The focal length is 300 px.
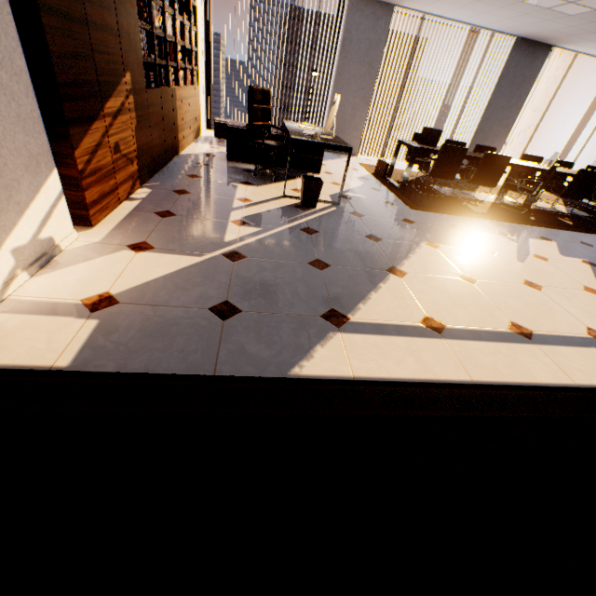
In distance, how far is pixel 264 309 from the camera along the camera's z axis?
79.8 inches

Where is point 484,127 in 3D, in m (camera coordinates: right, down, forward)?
(4.95, -4.53, 7.90)

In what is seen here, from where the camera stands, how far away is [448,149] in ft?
16.8

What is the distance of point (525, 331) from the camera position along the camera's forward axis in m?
2.32

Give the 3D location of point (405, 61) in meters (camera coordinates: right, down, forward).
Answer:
(19.10, -41.91, 52.91)

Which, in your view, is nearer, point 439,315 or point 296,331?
point 296,331

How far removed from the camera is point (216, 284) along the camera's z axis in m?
2.18

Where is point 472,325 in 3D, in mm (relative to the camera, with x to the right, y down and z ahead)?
(1334, 210, 2277)

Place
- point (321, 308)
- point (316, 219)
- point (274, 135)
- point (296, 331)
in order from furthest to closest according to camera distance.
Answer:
point (274, 135) → point (316, 219) → point (321, 308) → point (296, 331)

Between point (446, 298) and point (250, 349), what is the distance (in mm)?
1787

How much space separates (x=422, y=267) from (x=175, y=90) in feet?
15.0

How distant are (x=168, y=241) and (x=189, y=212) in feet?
2.36

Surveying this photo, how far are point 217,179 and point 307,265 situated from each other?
255 centimetres

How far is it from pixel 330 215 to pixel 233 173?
1909mm

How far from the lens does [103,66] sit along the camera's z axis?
8.24 ft

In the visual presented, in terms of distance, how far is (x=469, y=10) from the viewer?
19.1 feet

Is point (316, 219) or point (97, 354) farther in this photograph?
point (316, 219)

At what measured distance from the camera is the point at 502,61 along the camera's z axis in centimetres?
720

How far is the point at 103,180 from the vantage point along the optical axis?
2658 mm

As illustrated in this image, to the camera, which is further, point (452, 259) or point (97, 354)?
point (452, 259)

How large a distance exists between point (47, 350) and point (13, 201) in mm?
962

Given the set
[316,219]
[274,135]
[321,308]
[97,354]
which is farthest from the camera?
[274,135]

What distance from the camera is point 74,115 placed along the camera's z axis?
85.2 inches
